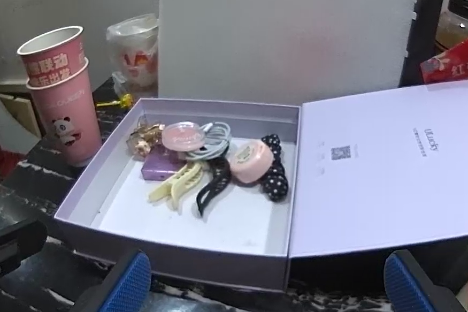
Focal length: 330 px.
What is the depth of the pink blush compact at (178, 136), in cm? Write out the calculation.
Actual size ≈ 5.1 cm
Opposite edges: (161, 136), (205, 136)
Size in the image = 205 − 161 = 44 px
Distance from the camera = focal length × actual size ÷ size in the image = 330 × 5.1 ÷ 44 = 38.2 cm
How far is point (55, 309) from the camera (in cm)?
24.3
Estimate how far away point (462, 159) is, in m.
0.253
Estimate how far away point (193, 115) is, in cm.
42.9
